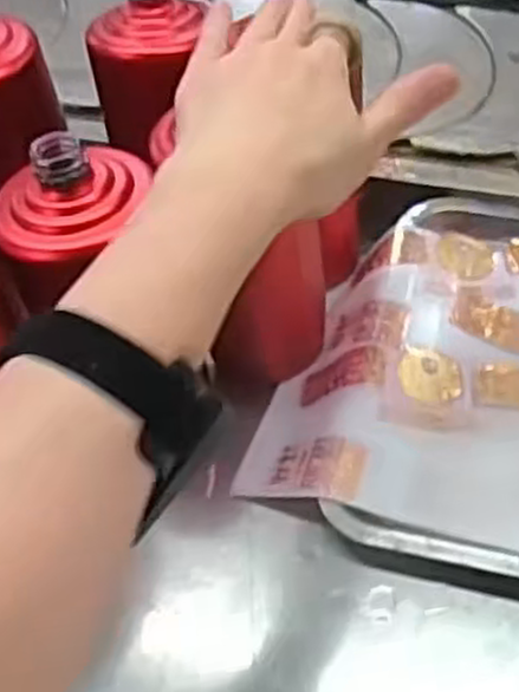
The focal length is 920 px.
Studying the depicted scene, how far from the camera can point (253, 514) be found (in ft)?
1.70

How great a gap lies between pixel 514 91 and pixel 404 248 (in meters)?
0.20

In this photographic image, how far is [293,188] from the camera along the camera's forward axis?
0.38m

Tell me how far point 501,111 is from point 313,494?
0.35 meters

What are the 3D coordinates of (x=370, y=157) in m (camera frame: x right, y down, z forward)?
(0.050, -0.084, 0.406)

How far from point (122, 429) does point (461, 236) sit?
35.8 centimetres

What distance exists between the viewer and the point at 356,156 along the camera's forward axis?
1.318ft

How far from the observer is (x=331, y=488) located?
1.696 ft

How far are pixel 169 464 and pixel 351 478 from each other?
0.674ft

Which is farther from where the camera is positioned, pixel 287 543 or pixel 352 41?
pixel 287 543

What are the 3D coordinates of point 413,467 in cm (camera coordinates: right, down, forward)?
(8.8, 6.9, 52.1)

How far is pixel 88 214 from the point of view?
1.496 feet

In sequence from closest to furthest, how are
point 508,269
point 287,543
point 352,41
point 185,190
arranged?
1. point 185,190
2. point 352,41
3. point 287,543
4. point 508,269

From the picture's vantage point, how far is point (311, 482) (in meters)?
0.52

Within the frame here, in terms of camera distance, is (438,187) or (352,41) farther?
(438,187)

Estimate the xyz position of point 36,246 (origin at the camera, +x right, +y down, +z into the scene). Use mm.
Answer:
(-108, -49, 459)

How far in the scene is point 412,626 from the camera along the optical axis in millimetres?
466

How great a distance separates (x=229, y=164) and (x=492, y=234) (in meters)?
0.28

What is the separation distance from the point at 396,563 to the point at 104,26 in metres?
0.36

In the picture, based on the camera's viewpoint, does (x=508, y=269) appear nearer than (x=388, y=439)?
No

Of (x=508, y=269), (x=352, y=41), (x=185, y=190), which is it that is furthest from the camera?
(x=508, y=269)

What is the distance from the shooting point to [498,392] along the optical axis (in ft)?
1.76

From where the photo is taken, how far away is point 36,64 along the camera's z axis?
0.58 m
